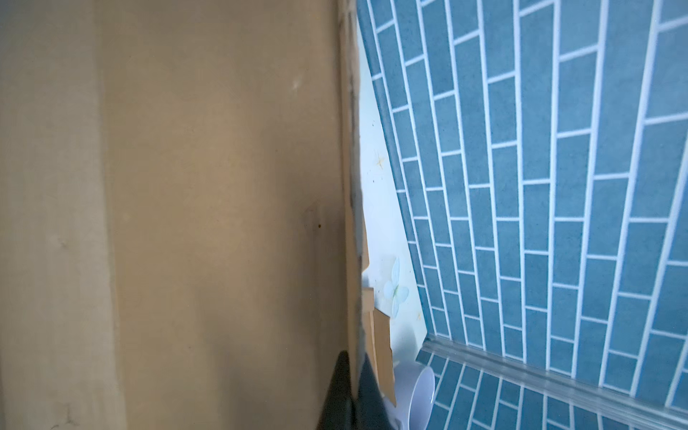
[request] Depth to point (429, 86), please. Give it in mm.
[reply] 417 millimetres.
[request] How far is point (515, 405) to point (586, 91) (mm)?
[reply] 573 millimetres.
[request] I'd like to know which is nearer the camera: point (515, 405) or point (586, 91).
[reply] Point (586, 91).
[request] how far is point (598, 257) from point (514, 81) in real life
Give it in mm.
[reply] 292 millimetres.
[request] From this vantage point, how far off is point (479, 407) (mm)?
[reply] 543 millimetres.
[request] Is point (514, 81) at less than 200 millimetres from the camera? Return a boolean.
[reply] False
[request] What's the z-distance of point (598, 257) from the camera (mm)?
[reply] 387 millimetres.
